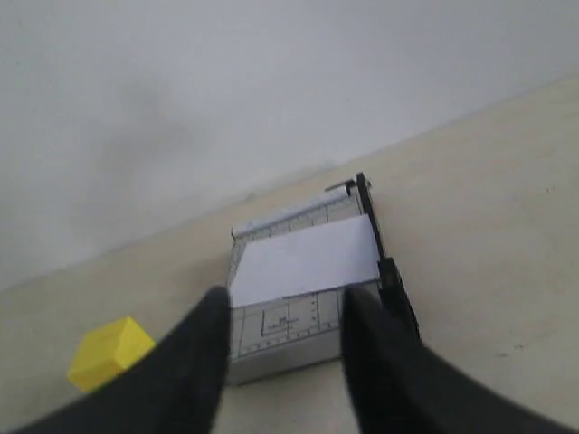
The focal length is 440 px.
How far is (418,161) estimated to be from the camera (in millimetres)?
624

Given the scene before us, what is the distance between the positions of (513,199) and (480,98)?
23.0cm

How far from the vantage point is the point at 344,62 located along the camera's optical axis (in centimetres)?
62.8

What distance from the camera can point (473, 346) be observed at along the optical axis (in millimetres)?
367

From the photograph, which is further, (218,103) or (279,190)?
(279,190)

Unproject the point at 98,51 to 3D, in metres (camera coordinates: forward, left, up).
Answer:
(0.630, 0.266, 0.206)

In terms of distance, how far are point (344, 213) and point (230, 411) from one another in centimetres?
24.5

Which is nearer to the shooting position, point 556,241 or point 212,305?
point 212,305

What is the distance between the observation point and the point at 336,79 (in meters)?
0.64

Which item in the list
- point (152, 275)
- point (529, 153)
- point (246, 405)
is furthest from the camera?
point (152, 275)

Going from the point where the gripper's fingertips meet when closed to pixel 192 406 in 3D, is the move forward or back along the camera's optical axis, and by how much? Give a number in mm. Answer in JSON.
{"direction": "back", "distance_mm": 41}

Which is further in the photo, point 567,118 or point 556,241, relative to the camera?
point 567,118

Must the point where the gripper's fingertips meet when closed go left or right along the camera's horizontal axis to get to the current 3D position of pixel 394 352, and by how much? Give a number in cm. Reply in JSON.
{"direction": "right", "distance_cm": 2.0}

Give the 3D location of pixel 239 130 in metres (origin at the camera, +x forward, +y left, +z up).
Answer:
(0.692, 0.076, 0.105)

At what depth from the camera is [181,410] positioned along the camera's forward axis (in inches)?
2.78

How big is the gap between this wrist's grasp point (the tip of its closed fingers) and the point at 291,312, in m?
0.33

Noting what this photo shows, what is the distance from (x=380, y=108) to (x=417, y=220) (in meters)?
0.21

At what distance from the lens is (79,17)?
1.986ft

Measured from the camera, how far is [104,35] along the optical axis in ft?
2.03

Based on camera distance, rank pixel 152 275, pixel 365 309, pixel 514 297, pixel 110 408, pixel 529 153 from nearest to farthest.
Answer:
1. pixel 110 408
2. pixel 365 309
3. pixel 514 297
4. pixel 529 153
5. pixel 152 275

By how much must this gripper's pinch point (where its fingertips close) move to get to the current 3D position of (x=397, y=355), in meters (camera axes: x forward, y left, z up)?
(-0.038, -0.021, 0.003)

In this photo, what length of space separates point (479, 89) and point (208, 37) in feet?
1.28

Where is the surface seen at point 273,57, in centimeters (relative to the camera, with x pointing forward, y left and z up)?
(62.6, 2.0, 19.7)

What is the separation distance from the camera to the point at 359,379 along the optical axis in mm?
102

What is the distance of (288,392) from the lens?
1.350 ft

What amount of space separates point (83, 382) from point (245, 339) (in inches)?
7.39

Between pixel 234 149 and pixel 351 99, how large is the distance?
19.9 centimetres
